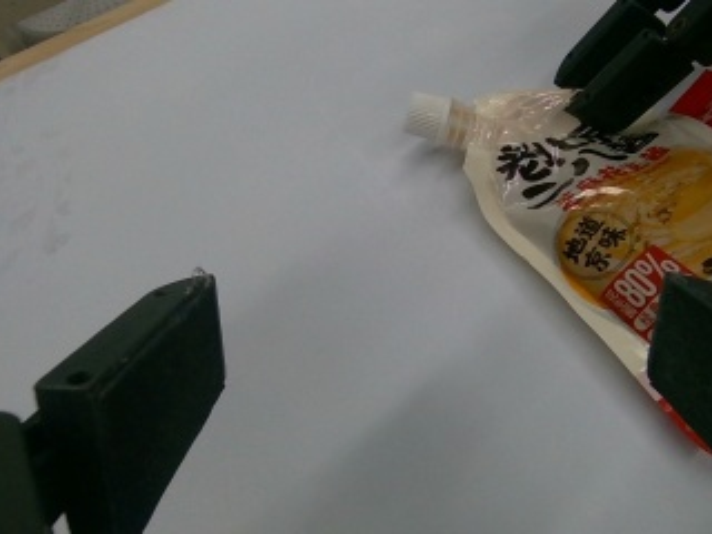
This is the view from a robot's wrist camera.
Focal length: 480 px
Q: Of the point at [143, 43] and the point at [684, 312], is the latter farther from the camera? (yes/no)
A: No
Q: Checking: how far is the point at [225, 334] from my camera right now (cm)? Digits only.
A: 17.9
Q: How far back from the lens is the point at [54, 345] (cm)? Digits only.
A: 19.3
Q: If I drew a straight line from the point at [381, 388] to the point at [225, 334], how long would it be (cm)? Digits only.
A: 6.2
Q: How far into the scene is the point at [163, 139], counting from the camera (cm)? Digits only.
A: 25.7
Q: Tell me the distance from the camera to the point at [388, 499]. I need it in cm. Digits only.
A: 13.5
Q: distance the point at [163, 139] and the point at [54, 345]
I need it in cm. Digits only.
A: 11.8
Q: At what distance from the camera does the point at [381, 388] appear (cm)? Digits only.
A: 15.5
